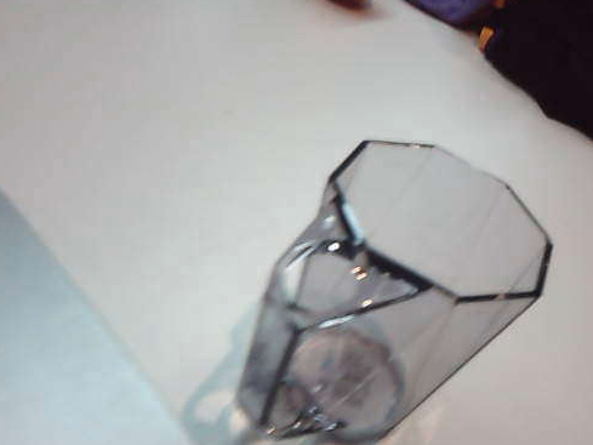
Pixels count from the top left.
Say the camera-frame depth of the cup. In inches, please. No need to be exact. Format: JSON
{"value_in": 6}
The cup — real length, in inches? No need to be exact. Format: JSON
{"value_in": 5}
